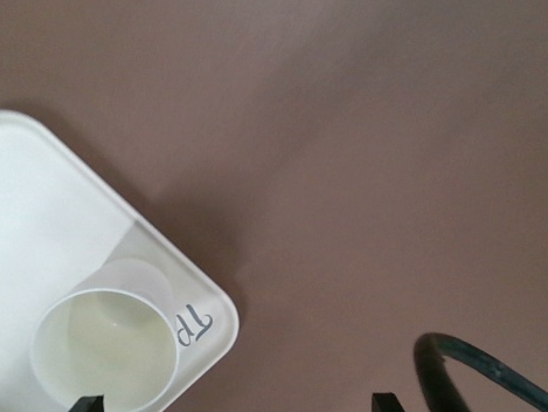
> What's the camera's distance to the surface at 345,1?
Options: 16.0 cm | 29.5 cm
29.5 cm
> How far from the camera would you say the surface at 228,71 is?
Options: 6.8 cm | 14.2 cm | 29.4 cm
29.4 cm
> From the camera, how far is the surface at 279,81?
Options: 29.9 cm | 43.0 cm
29.9 cm
> What's the distance to the surface at 25,2 from the camera position?
Options: 46.6 cm | 27.1 cm | 15.8 cm
27.1 cm
> Let me know the depth of the surface at 5,206.
Options: 28.9 cm | 66.9 cm | 43.9 cm | 19.0 cm
28.9 cm
